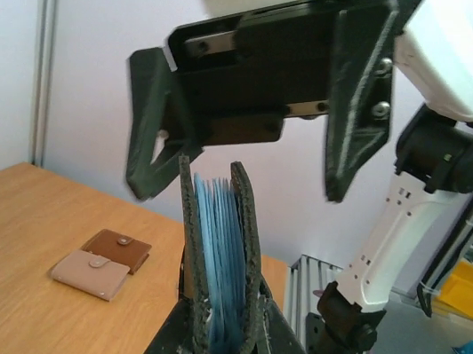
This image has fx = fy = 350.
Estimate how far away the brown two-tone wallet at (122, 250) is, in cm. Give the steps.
True span: about 10.9 cm
Endpoints: (94, 236), (144, 261)
Apparent span = sqrt((144 - 94)^2 + (261 - 236)^2) = 56 px
Distance = focal length * true span / apparent span = 350 * 10.9 / 56 = 68.1 cm
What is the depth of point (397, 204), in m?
0.43
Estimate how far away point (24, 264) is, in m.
0.57
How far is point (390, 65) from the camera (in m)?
0.15
